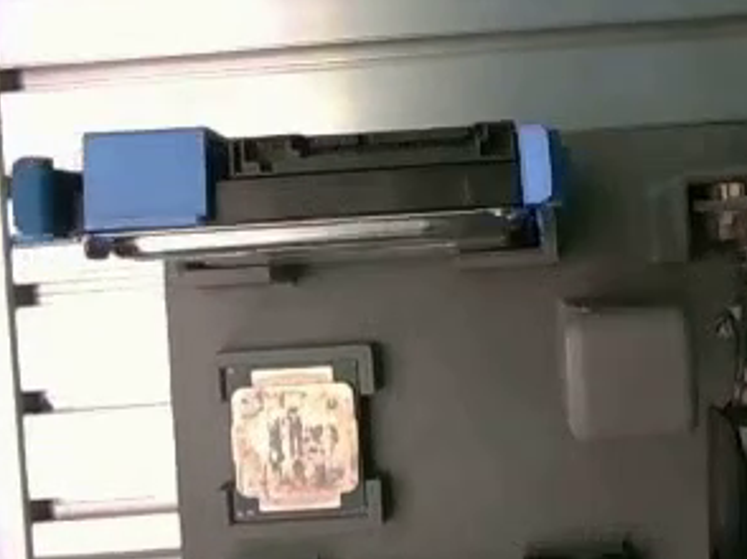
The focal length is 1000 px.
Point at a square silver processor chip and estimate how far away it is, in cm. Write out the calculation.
Location: (298, 458)
Endpoints: (296, 372), (296, 509)
Span in the image = 509 - 372 = 137 px
Physical span ≈ 4.8 cm
Distance = focal length * physical span / span in the image = 1000 * 4.8 / 137 = 35.0 cm
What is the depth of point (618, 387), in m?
0.226
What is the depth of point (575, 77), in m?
0.368
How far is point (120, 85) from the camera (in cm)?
36.7
